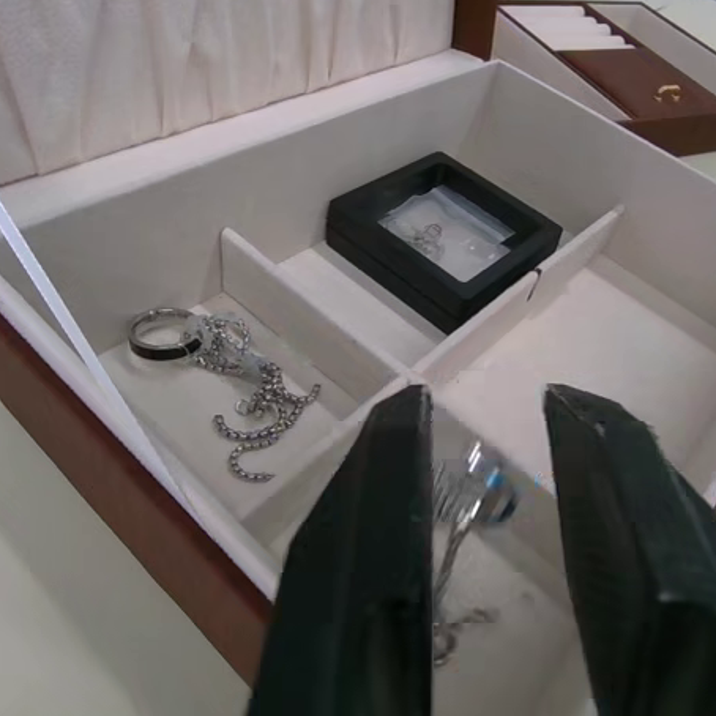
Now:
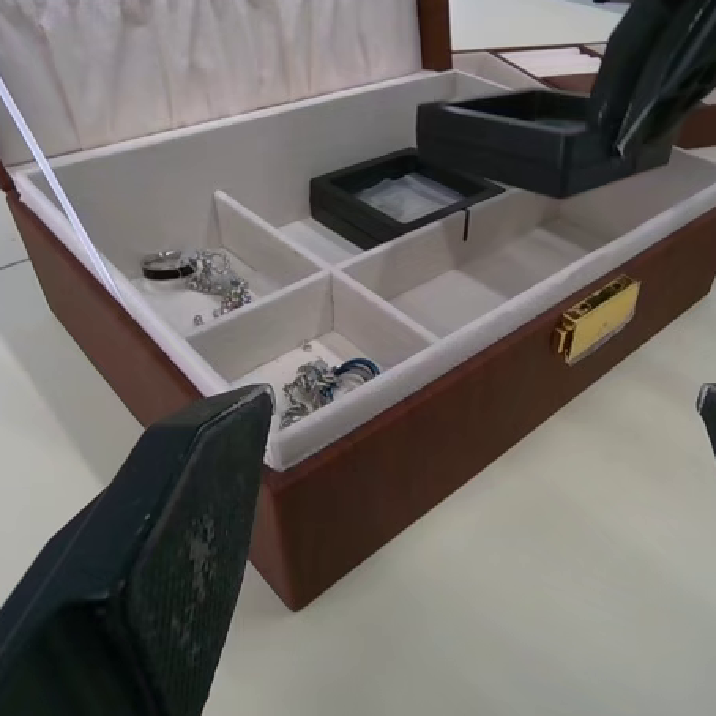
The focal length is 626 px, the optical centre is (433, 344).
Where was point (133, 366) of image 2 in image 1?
[199, 584]
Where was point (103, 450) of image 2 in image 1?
[128, 644]
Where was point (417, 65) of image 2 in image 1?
[447, 41]
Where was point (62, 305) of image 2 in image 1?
[36, 421]
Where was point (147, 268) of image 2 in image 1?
[138, 345]
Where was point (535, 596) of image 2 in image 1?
out of view
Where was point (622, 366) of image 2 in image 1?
hidden
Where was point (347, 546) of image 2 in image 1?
out of view
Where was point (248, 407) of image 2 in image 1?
on the gripper
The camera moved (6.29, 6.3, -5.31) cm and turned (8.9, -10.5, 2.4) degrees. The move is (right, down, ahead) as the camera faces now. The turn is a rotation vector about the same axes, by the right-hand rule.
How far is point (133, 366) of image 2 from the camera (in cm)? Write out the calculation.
Match in image 1: (199, 584)
Lens distortion: small
With the camera's turn undone = (199, 584) rotated by (-8.9, 10.5, -2.4) degrees = (323, 696)
Disparity in y = 696 - 366 = 330 px
Pixels from centre = 696 - 344 = 352 px
Depth = (focal length × move down - pixels from centre × move ahead) / disparity = (626 × 6.3 - 352 × (-5.31)) / 330 = (3943.8 - (-1869.12)) / 330 = 5812.92 / 330 = 17.6 cm
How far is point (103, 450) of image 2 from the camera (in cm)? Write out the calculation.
Match in image 1: (128, 644)
Lens distortion: small
With the camera's turn undone = (128, 644) rotated by (-8.9, 10.5, -2.4) degrees = (254, 758)
Disparity in y = 758 - 450 = 308 px
Pixels from centre = 758 - 344 = 414 px
Depth = (focal length × move down - pixels from centre × move ahead) / disparity = (626 × 6.3 - 414 × (-5.31)) / 308 = (3943.8 - (-2198.34)) / 308 = 6142.14 / 308 = 19.9 cm
